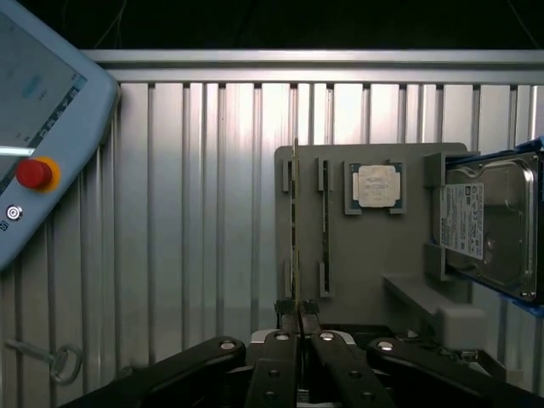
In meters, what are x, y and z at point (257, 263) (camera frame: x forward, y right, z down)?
(0.375, -0.016, 0.062)

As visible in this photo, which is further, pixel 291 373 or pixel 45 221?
pixel 45 221

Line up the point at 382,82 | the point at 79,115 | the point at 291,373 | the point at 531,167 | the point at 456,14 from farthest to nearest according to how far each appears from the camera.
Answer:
the point at 456,14 → the point at 382,82 → the point at 79,115 → the point at 531,167 → the point at 291,373

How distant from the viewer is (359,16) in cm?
113.3

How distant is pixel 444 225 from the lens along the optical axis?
327mm

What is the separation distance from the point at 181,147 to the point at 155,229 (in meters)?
0.10

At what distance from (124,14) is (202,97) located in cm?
112.6

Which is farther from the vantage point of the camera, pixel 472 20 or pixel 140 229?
pixel 472 20

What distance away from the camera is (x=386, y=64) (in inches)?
14.25

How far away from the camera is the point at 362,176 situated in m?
0.35

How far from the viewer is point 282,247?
36.8cm

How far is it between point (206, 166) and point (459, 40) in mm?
1188

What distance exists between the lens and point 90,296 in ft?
1.26

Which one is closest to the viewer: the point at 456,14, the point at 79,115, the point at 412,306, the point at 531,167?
the point at 531,167

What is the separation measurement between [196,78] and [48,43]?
0.15 metres

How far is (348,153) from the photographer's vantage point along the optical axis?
360mm

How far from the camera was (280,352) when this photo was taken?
9.8cm

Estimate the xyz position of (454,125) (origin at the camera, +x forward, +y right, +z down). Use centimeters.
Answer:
(36.2, 20.0, -9.0)

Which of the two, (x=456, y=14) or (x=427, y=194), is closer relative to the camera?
(x=427, y=194)

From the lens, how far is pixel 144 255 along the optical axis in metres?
0.38

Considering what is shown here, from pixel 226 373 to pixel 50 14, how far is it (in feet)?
5.29

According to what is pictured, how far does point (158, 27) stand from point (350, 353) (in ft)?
4.48

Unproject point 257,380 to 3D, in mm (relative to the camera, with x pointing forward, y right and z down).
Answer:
(81, -3, 42)
